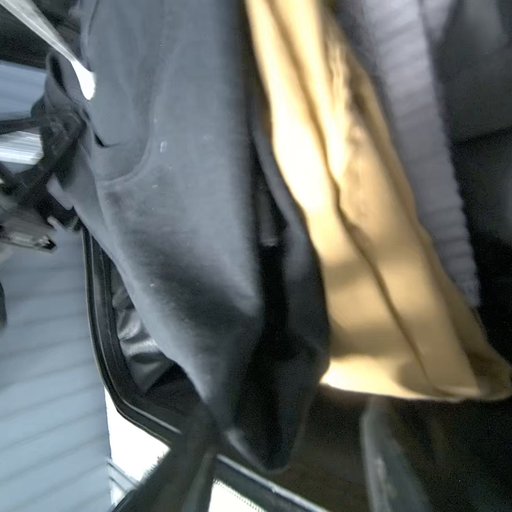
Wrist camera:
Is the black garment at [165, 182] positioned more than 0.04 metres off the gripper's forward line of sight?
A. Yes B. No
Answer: A
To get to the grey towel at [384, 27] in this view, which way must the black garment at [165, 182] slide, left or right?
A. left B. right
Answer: B
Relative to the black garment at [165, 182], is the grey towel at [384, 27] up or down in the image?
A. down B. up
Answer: B
